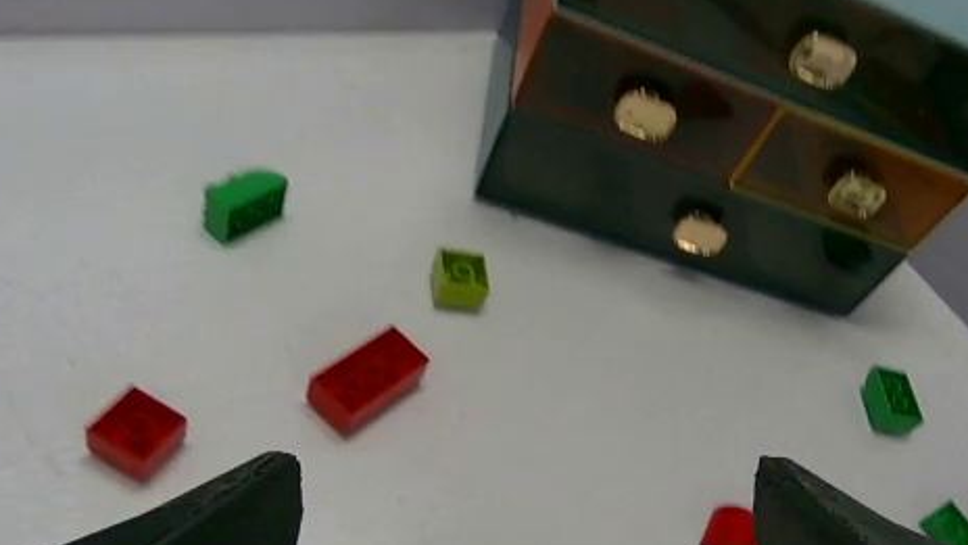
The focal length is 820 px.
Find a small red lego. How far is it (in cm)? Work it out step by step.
Pixel: (347, 393)
Edges: (319, 413), (414, 346)
Size in the image = √((414 − 319)² + (413 − 346)²) = 116 px
True size ≈ 6.6 cm
Distance from the camera = focal length × true size ÷ size in the image = 820 × 6.6 ÷ 116 = 46.7 cm
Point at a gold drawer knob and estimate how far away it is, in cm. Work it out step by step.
Pixel: (825, 61)
Edges: (795, 47), (849, 74)
Size in the image = √((849 − 795)² + (74 − 47)²) = 60 px
True size ≈ 3.8 cm
Distance from the camera = focal length × true size ÷ size in the image = 820 × 3.8 ÷ 60 = 51.9 cm
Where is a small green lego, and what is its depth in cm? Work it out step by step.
Pixel: (245, 201)
Edges: (202, 222), (286, 180)
Size in the image = √((286 − 202)² + (222 − 180)²) = 94 px
True size ≈ 5.5 cm
Distance from the camera = focal length × true size ÷ size in the image = 820 × 5.5 ÷ 94 = 48.0 cm
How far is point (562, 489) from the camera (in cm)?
48.2
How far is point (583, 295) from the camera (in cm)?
58.6
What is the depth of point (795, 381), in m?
0.621
